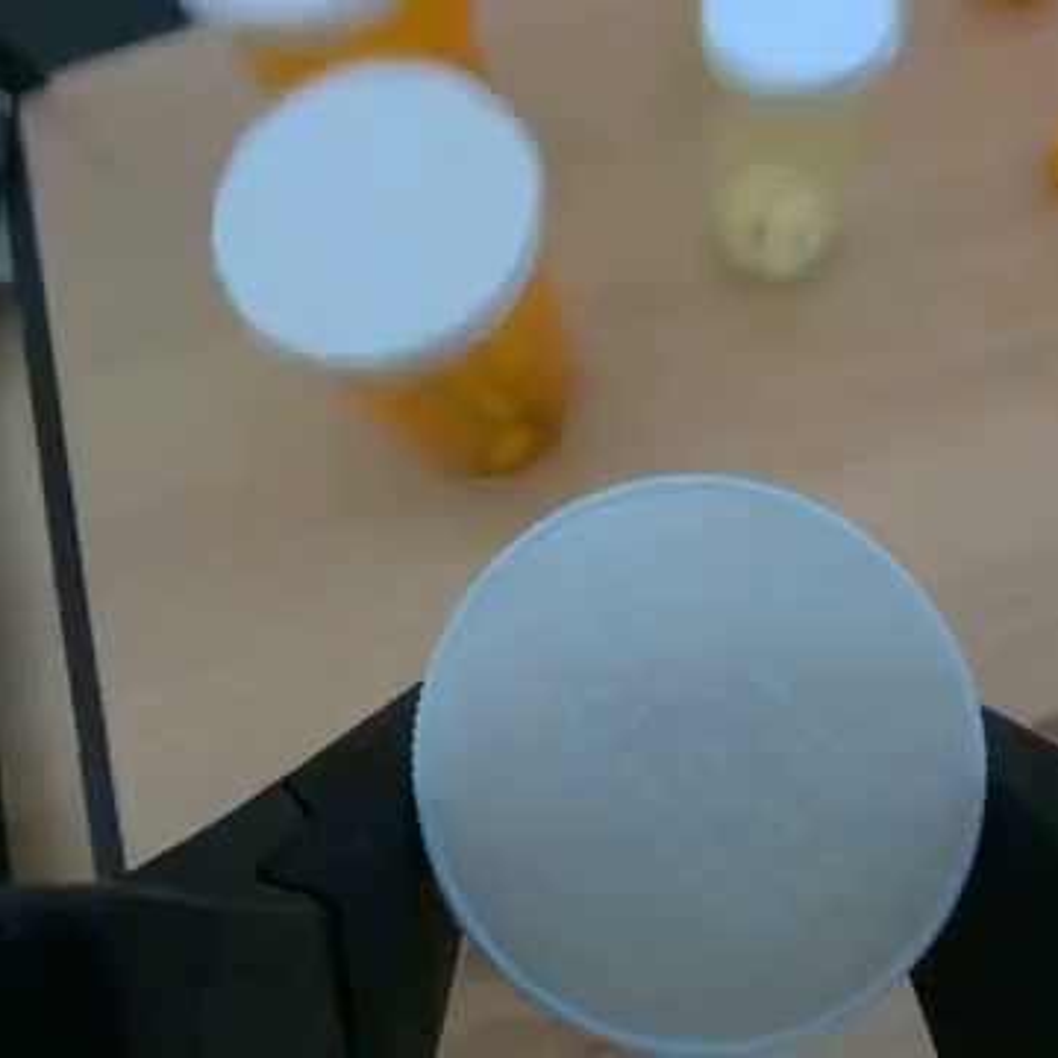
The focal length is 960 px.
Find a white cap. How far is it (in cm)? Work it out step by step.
Position in the image: (700, 747)
Edges: (415, 767), (983, 767)
Span in the image = 983 - 415 = 568 px
Real span ~ 4.5 cm
Distance from the camera = focal length * real span / span in the image = 960 * 4.5 / 568 = 7.6 cm
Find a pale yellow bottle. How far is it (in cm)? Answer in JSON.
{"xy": [800, 54], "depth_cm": 12.8}
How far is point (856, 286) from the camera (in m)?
0.183
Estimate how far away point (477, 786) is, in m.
0.074
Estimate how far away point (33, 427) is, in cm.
25.1
